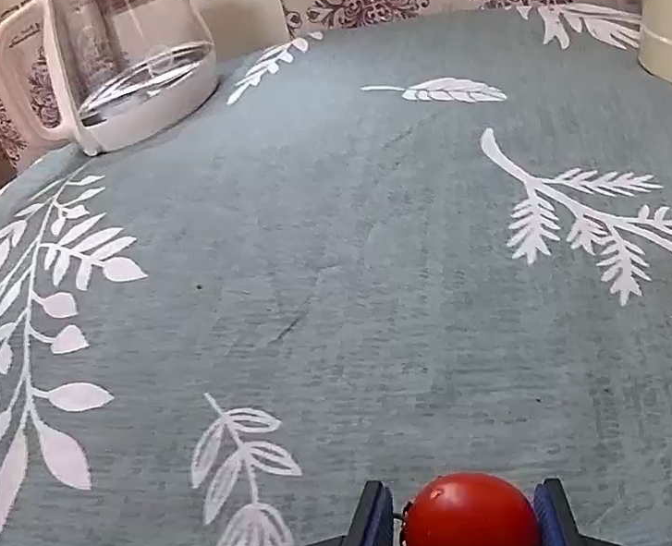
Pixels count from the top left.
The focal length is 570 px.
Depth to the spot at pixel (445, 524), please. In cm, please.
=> 9.9 centimeters or so.
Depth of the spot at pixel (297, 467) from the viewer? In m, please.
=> That's 0.168 meters.
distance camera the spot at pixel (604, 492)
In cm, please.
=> Close to 12.8 centimeters.
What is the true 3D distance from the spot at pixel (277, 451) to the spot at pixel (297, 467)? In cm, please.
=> My estimate is 1.0 centimeters.
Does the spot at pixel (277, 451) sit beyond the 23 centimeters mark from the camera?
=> no
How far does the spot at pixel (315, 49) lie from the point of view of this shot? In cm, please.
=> About 51.4 centimeters from the camera.
